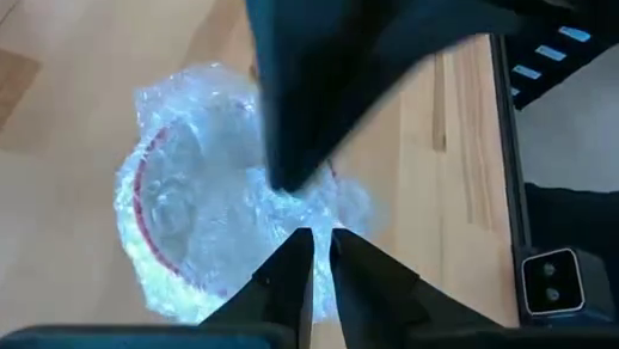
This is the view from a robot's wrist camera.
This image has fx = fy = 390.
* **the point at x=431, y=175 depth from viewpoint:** 33 cm
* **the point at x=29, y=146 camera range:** 23 cm
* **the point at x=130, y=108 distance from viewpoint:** 26 cm
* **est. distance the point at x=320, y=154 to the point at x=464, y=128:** 26 cm
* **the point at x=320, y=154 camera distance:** 15 cm
